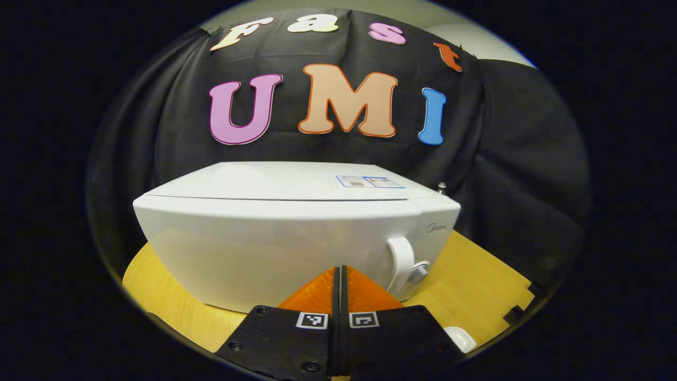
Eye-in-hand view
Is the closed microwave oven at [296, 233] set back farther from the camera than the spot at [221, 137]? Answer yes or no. no
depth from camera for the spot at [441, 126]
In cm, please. Roughly 59.9 cm from the viewpoint.
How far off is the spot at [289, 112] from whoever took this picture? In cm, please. Approximately 48.9 cm.
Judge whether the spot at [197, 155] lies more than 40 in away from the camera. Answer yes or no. no
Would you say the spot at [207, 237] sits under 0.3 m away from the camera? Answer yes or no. yes
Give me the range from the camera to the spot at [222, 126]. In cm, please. 46.5 cm.
